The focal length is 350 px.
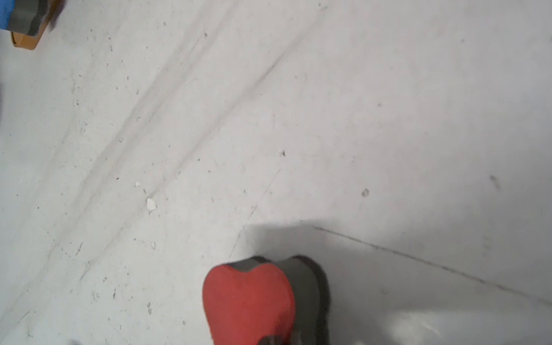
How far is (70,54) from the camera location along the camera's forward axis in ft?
0.766

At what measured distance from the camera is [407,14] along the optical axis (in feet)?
0.291

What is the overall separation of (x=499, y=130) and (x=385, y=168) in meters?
0.028

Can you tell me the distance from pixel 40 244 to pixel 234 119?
0.226m

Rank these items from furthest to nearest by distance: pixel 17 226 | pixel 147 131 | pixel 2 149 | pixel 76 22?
1. pixel 2 149
2. pixel 17 226
3. pixel 76 22
4. pixel 147 131

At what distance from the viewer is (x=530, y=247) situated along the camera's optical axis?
75mm

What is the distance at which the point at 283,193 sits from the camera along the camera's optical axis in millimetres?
118

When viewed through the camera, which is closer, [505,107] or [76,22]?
[505,107]

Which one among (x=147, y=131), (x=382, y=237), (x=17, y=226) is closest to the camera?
(x=382, y=237)

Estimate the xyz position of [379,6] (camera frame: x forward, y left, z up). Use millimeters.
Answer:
(94, -29, 43)

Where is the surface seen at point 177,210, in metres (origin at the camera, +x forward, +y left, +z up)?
(0.156, 0.044, -0.015)

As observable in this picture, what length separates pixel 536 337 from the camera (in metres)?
0.075

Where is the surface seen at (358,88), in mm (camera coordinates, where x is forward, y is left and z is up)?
(98, -24, 23)

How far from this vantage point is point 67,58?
0.776 ft

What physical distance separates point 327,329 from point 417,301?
3.1 cm

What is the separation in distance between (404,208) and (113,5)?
18.9 cm

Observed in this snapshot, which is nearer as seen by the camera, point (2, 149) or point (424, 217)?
point (424, 217)

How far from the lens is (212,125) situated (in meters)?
0.140

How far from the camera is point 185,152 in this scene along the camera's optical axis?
0.152 meters

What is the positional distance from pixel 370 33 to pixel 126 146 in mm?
140

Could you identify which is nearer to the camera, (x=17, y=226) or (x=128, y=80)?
(x=128, y=80)

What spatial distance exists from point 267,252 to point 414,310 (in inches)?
1.99

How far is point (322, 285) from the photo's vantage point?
0.359ft
